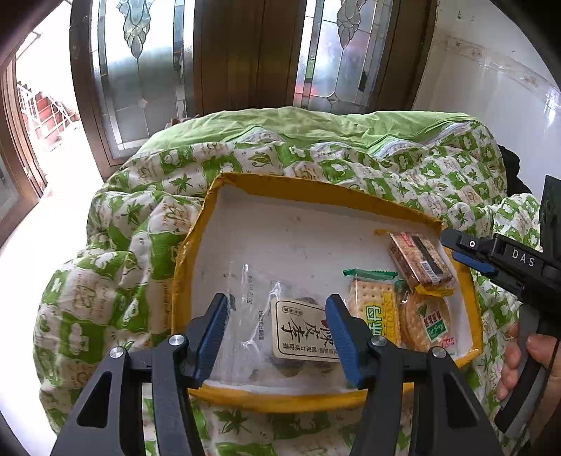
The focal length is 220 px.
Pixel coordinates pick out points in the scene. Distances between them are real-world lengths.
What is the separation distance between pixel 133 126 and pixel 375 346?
1164 millimetres

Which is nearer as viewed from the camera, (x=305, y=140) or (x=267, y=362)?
(x=267, y=362)

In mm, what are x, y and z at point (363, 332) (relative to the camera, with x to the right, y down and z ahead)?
(37, 38, 80)

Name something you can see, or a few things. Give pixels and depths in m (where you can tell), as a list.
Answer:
- round-cracker pack [426,323]: 0.166 m
- beige plum label [302,330]: 0.144 m
- white wall [491,88]
- brown biscuit pack [421,263]: 0.186 m
- green seal [374,274]: 0.189 m
- quilt [147,225]: 0.154 m

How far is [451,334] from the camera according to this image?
0.162 meters

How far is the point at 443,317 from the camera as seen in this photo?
0.564 feet

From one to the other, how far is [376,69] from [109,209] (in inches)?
41.36

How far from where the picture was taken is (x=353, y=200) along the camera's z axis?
223 mm

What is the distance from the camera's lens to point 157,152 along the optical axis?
234 mm

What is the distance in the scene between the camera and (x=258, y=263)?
19.3 cm

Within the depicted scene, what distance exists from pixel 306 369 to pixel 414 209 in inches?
9.30

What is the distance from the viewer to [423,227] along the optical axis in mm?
239

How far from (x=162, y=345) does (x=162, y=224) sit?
115 mm

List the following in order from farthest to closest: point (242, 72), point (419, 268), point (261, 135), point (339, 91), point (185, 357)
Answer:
point (339, 91) > point (242, 72) > point (261, 135) > point (419, 268) > point (185, 357)

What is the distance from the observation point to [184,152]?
23.0cm

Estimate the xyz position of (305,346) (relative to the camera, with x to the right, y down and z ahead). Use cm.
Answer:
(1.9, 7.2, 13.7)

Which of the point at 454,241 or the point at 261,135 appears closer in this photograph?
the point at 454,241

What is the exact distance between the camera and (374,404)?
1.76 inches
